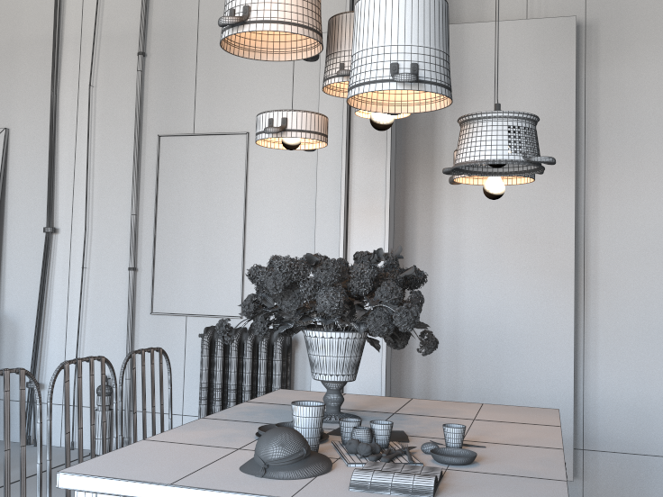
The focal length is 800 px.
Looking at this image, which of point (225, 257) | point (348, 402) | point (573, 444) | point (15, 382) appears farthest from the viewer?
point (15, 382)

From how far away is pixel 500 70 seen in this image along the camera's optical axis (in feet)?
16.8

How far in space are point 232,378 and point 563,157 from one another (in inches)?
100

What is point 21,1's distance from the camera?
6275mm

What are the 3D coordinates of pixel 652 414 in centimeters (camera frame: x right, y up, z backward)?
(194, -100, -495)

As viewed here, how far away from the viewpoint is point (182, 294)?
5.78m

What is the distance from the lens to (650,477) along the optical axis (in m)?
4.94

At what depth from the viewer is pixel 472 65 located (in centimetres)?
516

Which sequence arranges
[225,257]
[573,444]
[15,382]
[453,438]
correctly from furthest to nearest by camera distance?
[15,382]
[225,257]
[573,444]
[453,438]

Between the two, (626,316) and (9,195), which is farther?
(9,195)

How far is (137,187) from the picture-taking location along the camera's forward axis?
19.2 ft

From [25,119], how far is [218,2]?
1.82 m

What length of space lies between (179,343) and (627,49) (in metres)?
3.61

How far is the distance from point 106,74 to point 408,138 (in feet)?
8.03

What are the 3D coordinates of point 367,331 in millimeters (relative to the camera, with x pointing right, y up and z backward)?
(129, -303, -2933)

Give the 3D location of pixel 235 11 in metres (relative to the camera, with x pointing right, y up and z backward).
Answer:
(-0.37, 0.91, -3.03)

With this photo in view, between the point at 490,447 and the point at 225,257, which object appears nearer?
the point at 490,447

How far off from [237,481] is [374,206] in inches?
117

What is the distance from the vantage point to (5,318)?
6161mm

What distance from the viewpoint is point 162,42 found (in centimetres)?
593

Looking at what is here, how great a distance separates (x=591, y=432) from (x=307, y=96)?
9.48 feet

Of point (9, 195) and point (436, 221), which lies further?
point (9, 195)

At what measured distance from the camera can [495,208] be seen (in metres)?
5.08
